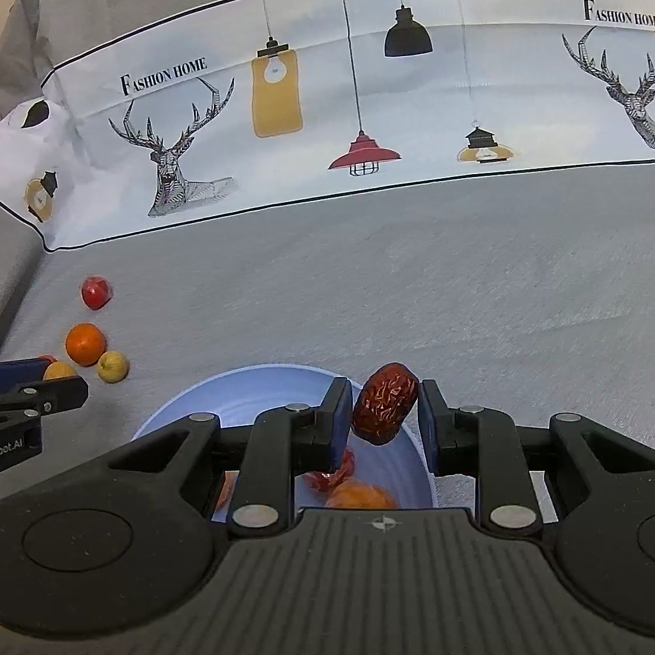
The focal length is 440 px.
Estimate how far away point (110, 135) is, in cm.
51.3
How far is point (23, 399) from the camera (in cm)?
15.0
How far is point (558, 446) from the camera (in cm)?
8.2
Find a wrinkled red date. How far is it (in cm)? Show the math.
Location: (385, 401)
Edges: (361, 389), (407, 416)
Span in the image = sqrt((407 - 361)^2 + (416 - 389)^2) = 53 px
Physical span: about 1.7 cm
Distance from the camera = focal length * physical span / span in the image = 440 * 1.7 / 53 = 14.1 cm
